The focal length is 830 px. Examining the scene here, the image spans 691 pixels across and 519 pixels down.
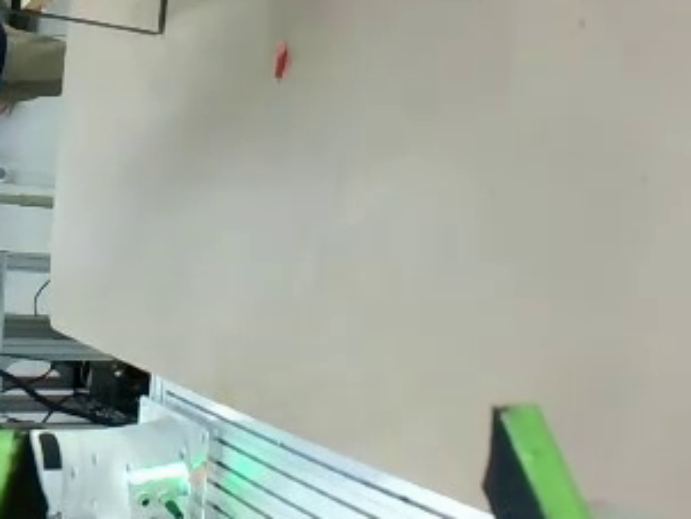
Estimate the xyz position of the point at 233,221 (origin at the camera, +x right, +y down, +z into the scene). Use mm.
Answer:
(-98, -33, 718)

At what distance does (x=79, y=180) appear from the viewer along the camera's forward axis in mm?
1107

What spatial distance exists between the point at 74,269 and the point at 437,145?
74.4cm

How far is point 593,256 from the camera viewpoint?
0.399 m

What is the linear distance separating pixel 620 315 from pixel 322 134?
0.291m

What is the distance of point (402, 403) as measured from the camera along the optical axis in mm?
518

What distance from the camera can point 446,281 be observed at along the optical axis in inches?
19.23

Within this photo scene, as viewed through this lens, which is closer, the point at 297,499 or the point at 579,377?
the point at 579,377

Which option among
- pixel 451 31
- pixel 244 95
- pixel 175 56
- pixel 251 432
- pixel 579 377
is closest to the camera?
pixel 579 377

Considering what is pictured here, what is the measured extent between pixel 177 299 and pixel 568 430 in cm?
48.7

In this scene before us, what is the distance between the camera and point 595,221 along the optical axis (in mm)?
400

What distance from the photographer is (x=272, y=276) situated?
2.163 ft

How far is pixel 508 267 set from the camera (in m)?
0.448

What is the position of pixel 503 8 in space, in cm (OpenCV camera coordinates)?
(9.3, -14.1, 45.2)

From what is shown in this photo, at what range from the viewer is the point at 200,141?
77.9cm

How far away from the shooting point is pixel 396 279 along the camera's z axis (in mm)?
530

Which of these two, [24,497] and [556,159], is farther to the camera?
[556,159]

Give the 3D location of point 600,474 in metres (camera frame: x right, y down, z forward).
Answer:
(0.127, 0.105, 0.388)

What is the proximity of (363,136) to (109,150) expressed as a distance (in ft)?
1.772

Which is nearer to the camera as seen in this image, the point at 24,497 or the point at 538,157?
the point at 24,497

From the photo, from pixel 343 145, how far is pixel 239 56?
0.194 metres

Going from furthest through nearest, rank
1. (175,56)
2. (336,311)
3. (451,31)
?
(175,56) > (336,311) > (451,31)

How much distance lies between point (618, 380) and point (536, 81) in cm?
16.2
